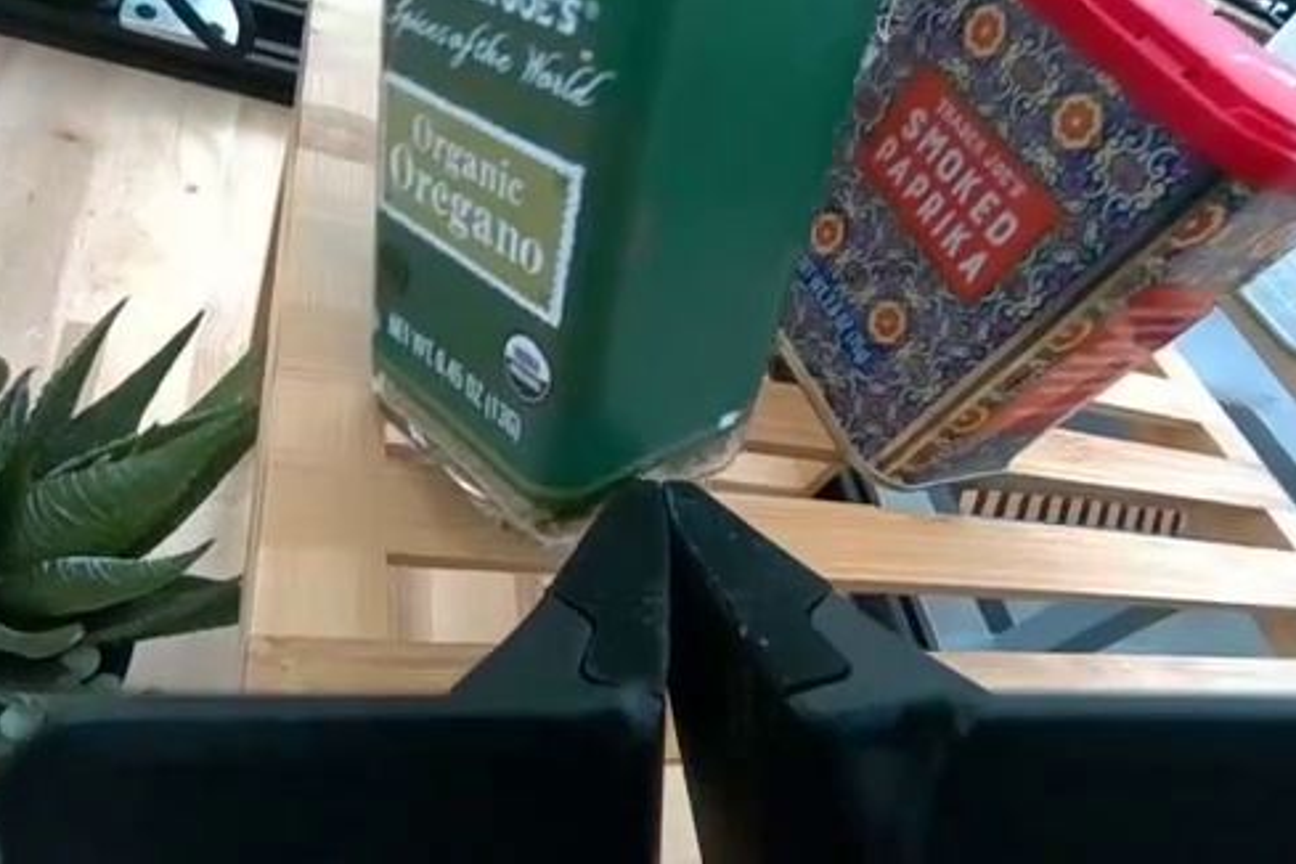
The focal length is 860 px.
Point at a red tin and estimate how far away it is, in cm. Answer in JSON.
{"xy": [1029, 202], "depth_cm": 13.1}
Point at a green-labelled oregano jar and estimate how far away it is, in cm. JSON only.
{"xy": [573, 202], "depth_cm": 8.9}
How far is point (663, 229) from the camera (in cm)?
9.2
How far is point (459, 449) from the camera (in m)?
0.12
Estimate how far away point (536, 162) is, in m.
0.09
